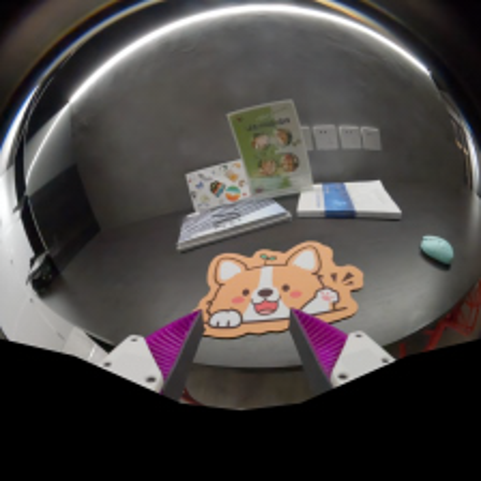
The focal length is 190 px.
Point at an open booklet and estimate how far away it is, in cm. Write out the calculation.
Location: (228, 222)
Endpoints: (179, 234), (280, 204)
Apparent size = sqrt((280 - 179)^2 + (234 - 204)^2) = 105 px
True size: about 30.3 cm
Distance = focal length * true size / apparent size = 190 * 30.3 / 105 = 54.8 cm
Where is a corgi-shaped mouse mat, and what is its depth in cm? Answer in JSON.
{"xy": [271, 280], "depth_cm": 30.2}
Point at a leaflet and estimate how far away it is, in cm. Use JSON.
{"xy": [215, 183], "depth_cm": 64.4}
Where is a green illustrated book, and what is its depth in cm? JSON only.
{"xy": [267, 147], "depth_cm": 53.0}
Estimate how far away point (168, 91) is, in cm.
49.8
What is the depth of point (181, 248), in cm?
44.6
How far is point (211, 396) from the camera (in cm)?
87.3
